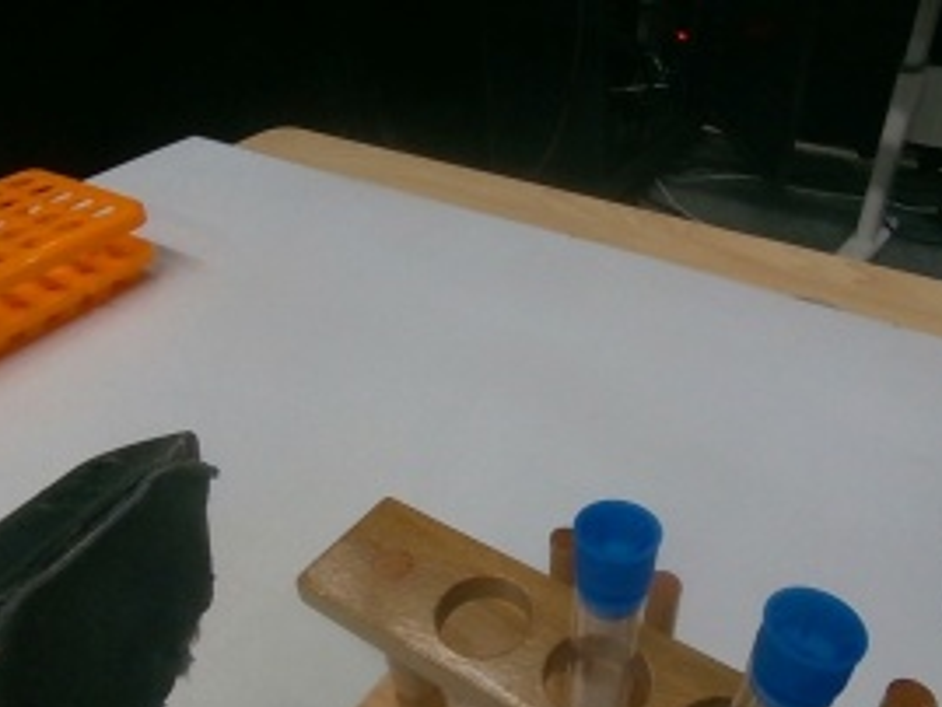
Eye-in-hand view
The width of the blue cap at pixel <618, 530> is 1.4 cm.
A string stretched from the blue cap at pixel <618, 530> to the blue-capped test tube at pixel <814, 631> would measure 3.7 cm.
The blue cap at pixel <618, 530> has a depth from the camera of 14.3 cm.
In camera coordinates, the blue-capped test tube at pixel <814, 631> has a depth of 12.4 cm.
The longest side of the blue cap at pixel <618, 530> is approximately 2.2 cm.
